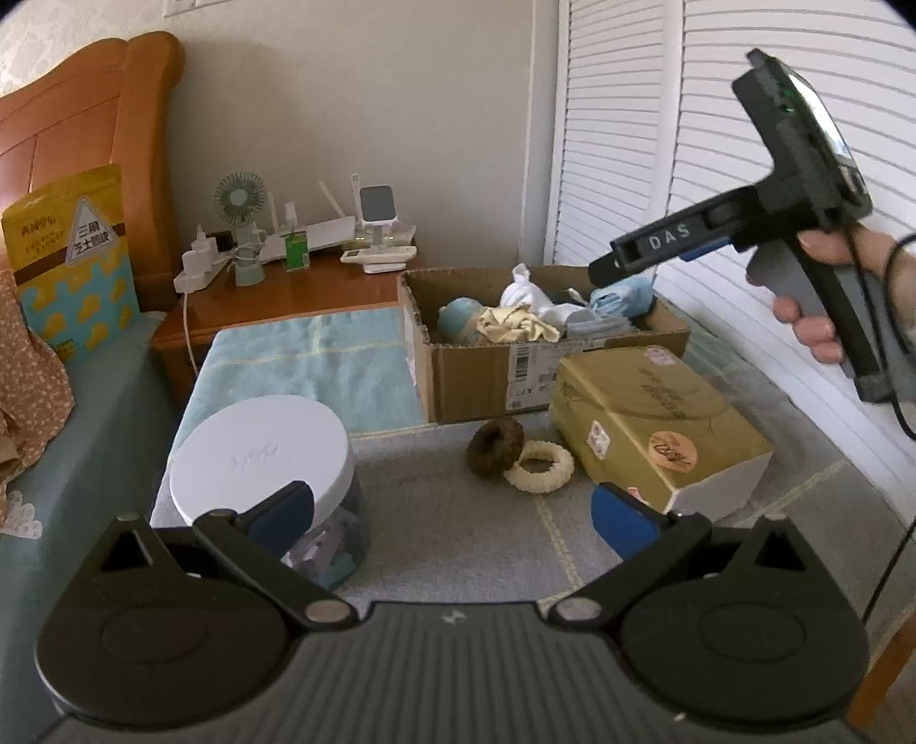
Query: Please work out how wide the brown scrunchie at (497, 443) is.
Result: 4.3 cm.
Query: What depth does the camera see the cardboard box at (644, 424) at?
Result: 22.3 cm.
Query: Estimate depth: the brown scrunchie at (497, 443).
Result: 27.8 cm.
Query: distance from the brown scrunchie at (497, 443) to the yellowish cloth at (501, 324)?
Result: 9.9 cm.
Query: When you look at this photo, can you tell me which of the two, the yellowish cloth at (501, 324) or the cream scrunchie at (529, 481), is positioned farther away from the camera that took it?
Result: The yellowish cloth.
